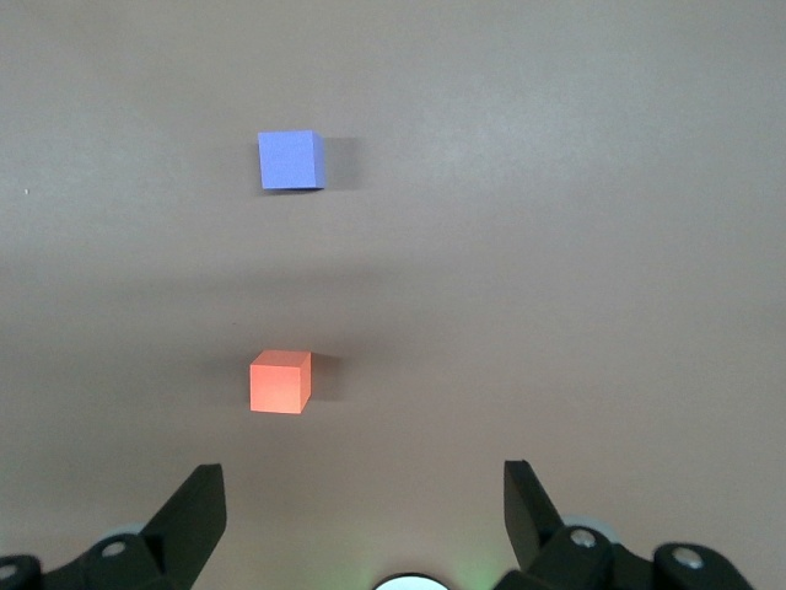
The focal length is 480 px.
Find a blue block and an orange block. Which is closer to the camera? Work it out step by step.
Blue block: pixel (290, 154), depth: about 51.6 cm
Orange block: pixel (279, 371), depth: about 57.1 cm
Depths: 51.6 < 57.1
Closer to the camera: blue block
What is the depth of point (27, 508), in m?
0.693
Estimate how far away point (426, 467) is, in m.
0.655
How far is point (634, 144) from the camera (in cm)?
55.6
